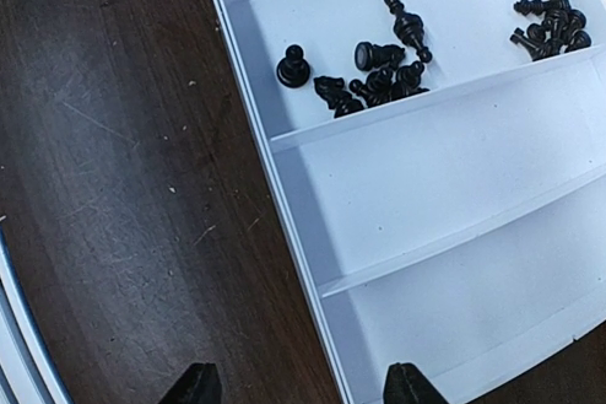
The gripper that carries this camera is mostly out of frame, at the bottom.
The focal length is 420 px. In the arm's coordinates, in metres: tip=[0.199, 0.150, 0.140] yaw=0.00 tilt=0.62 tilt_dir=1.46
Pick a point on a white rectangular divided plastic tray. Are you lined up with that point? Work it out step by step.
White rectangular divided plastic tray: pixel (474, 221)
Going straight down, the gripper lands at: (283, 311)
Gap right in the image ≈ 0.114 m
Gap up in the image ≈ 0.047 m
Image right, in the arm's axes = (cos(yaw), sin(yaw)) = (cos(0.00), sin(0.00)) = (1.000, 0.000)
Image up, in the arm's axes = (-sin(yaw), cos(yaw)) = (0.000, 1.000)
Move = gap right × image right + gap up × image up = 0.114 × (1.000, 0.000) + 0.047 × (0.000, 1.000) = (0.114, 0.047) m
New position = tip + move = (0.199, 0.150) + (0.114, 0.047) = (0.313, 0.197) m
Length of the move = √(0.114² + 0.047²) = 0.123 m
Lined up (within 0.02 m)? 0.123 ≥ 0.02, so no
